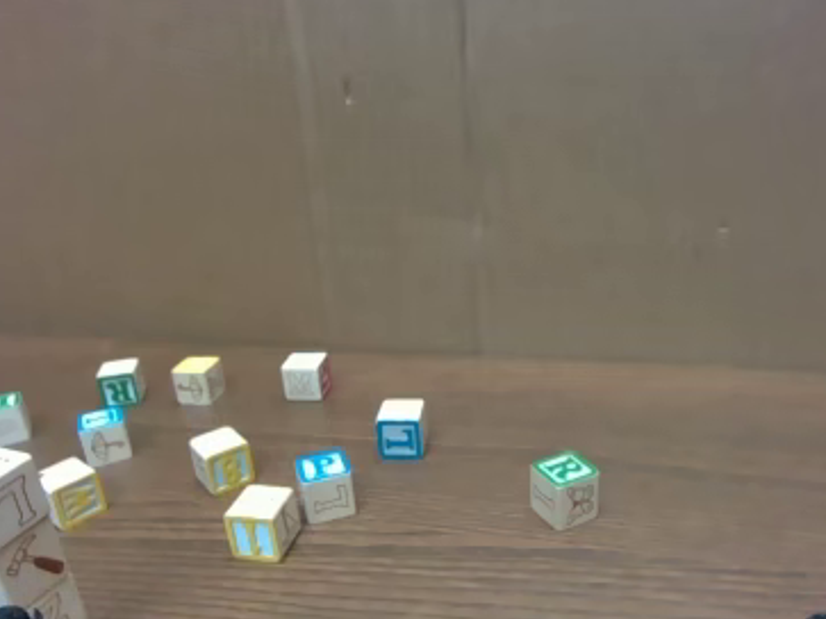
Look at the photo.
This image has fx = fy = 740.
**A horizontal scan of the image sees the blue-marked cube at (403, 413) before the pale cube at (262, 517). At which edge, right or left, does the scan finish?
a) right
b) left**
b) left

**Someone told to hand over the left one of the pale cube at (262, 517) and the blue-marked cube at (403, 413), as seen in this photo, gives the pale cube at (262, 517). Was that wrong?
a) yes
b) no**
b) no

